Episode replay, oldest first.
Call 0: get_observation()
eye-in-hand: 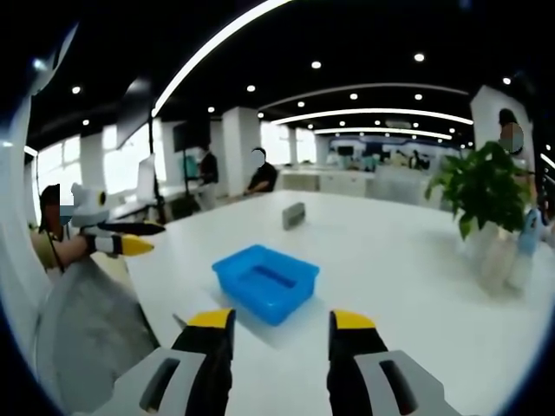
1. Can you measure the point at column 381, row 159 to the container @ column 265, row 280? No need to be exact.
About 5.44 metres.
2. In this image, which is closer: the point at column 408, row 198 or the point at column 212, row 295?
The point at column 212, row 295 is nearer the lens.
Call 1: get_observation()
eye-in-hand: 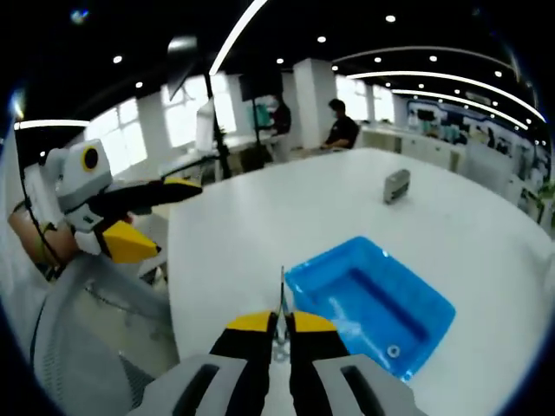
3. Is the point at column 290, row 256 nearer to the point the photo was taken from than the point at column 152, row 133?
Yes.
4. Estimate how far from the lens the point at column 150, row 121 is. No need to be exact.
It's roughly 2.74 metres from the lens.
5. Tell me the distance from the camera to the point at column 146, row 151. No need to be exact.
Somewhere near 2.97 metres.
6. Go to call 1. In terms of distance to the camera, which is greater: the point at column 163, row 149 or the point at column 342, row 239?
The point at column 163, row 149 sits farther back.
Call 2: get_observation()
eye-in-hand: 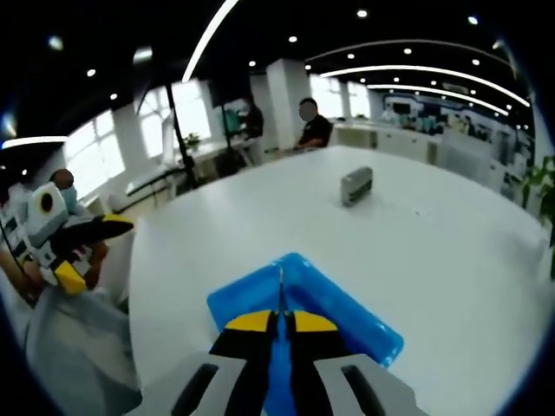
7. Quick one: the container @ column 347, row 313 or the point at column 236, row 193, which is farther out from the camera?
The point at column 236, row 193 is deeper.
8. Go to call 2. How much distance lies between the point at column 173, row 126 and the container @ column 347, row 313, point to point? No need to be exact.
Close to 0.82 metres.
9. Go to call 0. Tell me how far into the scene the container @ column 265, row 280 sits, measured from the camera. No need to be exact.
Around 0.36 metres.
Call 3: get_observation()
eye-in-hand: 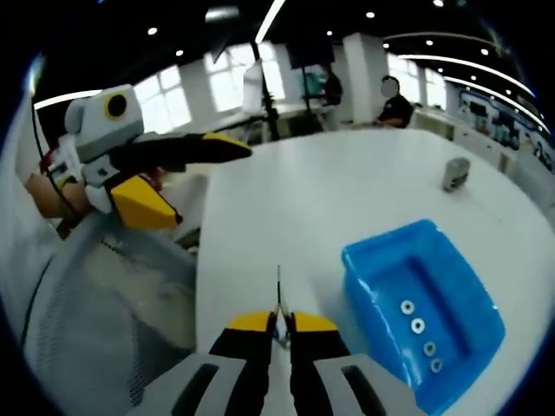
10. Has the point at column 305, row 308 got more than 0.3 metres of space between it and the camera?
No.
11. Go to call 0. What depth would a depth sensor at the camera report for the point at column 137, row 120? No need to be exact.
Looks like 0.57 metres.
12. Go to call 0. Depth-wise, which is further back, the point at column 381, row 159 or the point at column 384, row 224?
Farther: the point at column 381, row 159
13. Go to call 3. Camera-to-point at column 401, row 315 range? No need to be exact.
Roughly 0.14 metres from the viewpoint.
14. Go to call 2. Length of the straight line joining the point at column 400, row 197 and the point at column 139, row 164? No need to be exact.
Best guess: 4.29 metres.
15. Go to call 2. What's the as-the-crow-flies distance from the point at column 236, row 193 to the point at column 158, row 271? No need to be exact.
About 0.35 metres apart.
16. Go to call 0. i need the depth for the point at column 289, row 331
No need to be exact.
The depth is 0.24 metres.
